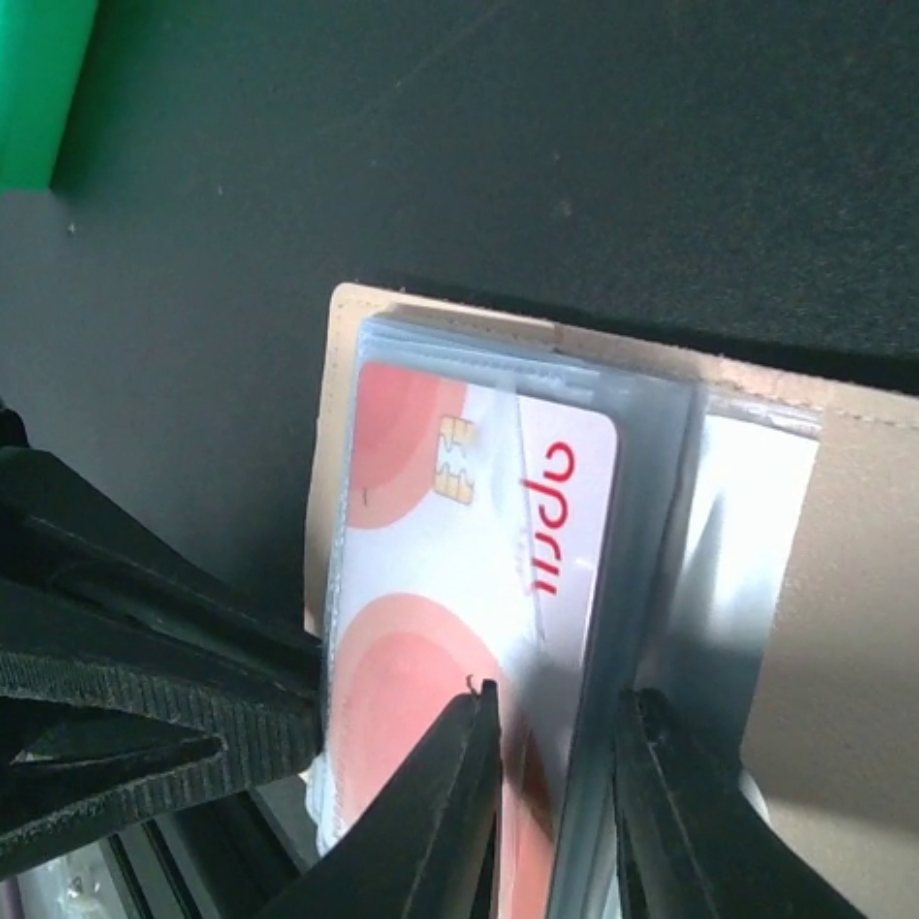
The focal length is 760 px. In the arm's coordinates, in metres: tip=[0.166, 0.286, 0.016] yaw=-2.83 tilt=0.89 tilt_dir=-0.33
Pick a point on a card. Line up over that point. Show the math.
Card: at (477, 485)
Going straight down, the gripper lands at: (558, 731)
Error right in the image: about -0.009 m
Error up in the image: about 0.031 m
Image right, in the arm's axes = (cos(yaw), sin(yaw)) = (cos(-2.83), sin(-2.83)) = (-0.952, -0.307)
Image up, in the arm's axes = (-sin(yaw), cos(yaw)) = (0.307, -0.952)
Move = error right * image right + error up * image up = -0.009 * (-0.952, -0.307) + 0.031 * (0.307, -0.952) = (0.018, -0.027) m
New position = tip + move = (0.166, 0.286) + (0.018, -0.027) = (0.184, 0.259) m
Distance to move = sqrt(0.018^2 + (-0.027)^2) = 0.032 m
Lined up before the move (within 0.02 m)? 0.032 >= 0.02, so no
